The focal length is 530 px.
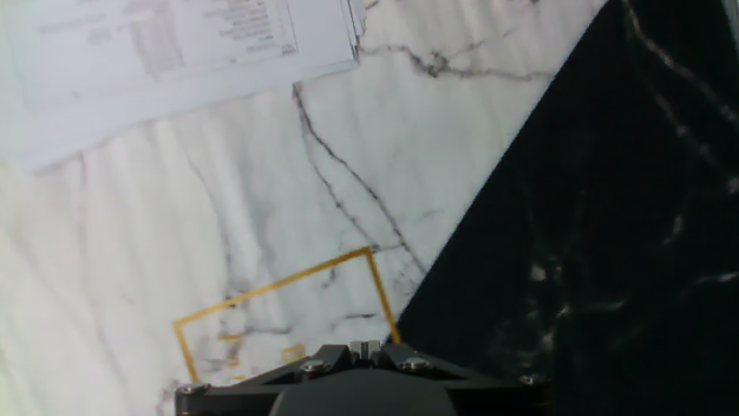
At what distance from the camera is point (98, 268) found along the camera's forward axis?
0.44 metres

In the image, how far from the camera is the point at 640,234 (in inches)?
17.12

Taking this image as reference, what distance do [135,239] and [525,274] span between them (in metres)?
0.32

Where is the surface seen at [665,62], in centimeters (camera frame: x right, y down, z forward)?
(23.5, -11.6, 42.3)

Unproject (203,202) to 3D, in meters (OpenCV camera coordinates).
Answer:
(-0.135, -0.004, 0.437)

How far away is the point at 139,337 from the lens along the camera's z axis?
447 millimetres

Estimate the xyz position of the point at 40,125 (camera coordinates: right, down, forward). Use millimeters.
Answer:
(-261, -65, 428)

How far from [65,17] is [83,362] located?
0.28m

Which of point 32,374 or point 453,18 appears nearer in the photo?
point 453,18

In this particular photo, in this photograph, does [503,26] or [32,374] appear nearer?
[503,26]

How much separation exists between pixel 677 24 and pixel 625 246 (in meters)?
0.18

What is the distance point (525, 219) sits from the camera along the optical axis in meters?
0.44

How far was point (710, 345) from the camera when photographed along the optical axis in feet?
1.45

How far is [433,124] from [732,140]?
241mm

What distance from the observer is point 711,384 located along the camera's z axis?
1.458 ft

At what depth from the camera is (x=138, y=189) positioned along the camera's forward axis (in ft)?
1.43

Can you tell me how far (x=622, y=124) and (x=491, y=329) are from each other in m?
0.20

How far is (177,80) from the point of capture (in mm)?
426

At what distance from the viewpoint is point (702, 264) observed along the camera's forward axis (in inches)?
17.15
